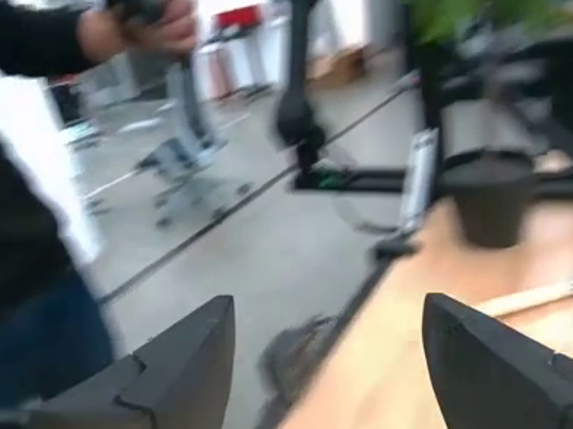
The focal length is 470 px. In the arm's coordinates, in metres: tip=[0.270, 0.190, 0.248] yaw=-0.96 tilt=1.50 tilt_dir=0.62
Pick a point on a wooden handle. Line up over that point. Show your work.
Wooden handle: at (505, 305)
Spot straight below the gripper: below the image
Error right in the image ≈ 0.163 m
Error up in the image ≈ 0.302 m
Image right, in the arm's axes = (cos(yaw), sin(yaw)) = (cos(-0.96), sin(-0.96)) = (0.574, -0.819)
Image up, in the arm's axes = (-sin(yaw), cos(yaw)) = (0.819, 0.574)
Move = error right · image right + error up · image up = 0.163 · (0.574, -0.819) + 0.302 · (0.819, 0.574) = (0.341, 0.040) m
Target = tip + move = (0.270, 0.190) + (0.341, 0.040) = (0.611, 0.230) m
Length of the move = √(0.341² + 0.040²) = 0.343 m
Lined up to begin with (within 0.02 m)? 0.343 ≥ 0.02, so no
